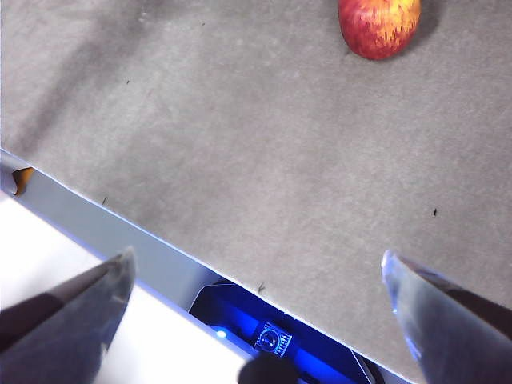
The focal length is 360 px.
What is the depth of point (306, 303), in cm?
31.4
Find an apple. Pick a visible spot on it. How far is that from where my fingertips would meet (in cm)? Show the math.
Where the fingertips would meet: at (262, 260), depth ≈ 13.4 cm
Apple: at (380, 26), depth ≈ 30.8 cm
Forward = object depth - fingertip depth = 30.8 - 13.4 = 17.4 cm
Right of the fingertips ≈ 10.0 cm
Down from the fingertips ≈ -16.5 cm
Distance = sqrt(forward^2 + right^2 + down^2) = sqrt(17.4^2 + 10.0^2 + (-16.5)^2) = 26.0 cm
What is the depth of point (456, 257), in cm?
28.5
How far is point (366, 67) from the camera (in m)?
0.36
